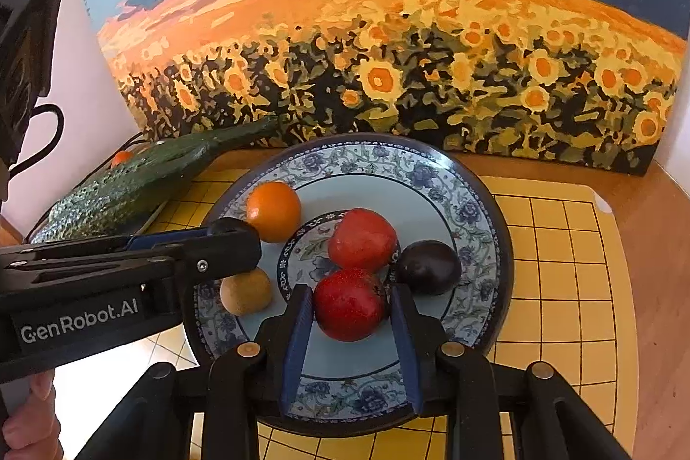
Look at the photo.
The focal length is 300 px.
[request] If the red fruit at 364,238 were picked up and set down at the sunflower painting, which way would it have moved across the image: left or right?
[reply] Right
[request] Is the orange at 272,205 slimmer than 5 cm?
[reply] Yes
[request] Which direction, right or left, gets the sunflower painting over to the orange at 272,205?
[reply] Left
